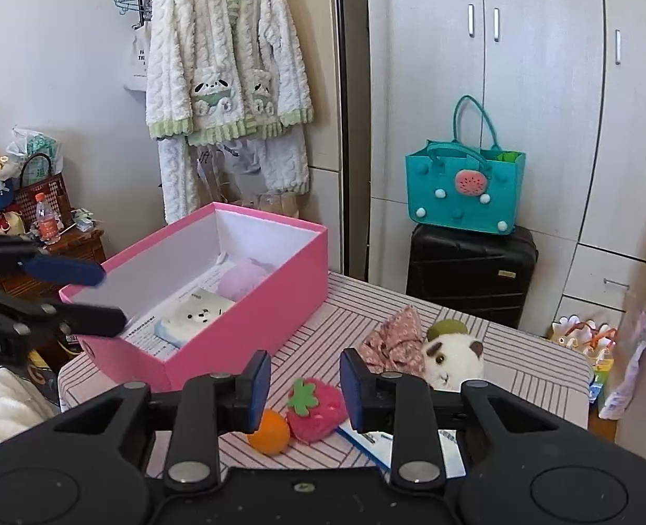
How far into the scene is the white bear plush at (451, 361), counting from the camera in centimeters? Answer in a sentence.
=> From where the picture was taken, the white bear plush at (451, 361) is about 35 centimetres away.
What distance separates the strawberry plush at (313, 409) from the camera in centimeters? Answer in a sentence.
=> The picture puts the strawberry plush at (313, 409) at a depth of 35 centimetres.
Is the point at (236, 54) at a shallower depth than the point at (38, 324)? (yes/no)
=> No
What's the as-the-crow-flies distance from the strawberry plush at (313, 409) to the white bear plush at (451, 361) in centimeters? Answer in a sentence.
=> The Euclidean distance from the strawberry plush at (313, 409) to the white bear plush at (451, 361) measures 14 centimetres.
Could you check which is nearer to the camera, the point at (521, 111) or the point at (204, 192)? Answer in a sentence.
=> Checking the point at (521, 111) against the point at (204, 192), the one with less depth is the point at (521, 111).
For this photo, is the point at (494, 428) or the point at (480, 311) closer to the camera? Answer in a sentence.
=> Looking at the point at (494, 428) and the point at (480, 311), the camera sits closer to the point at (494, 428).
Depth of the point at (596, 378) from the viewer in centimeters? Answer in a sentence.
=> From the viewpoint of this photo, the point at (596, 378) is 99 centimetres away.
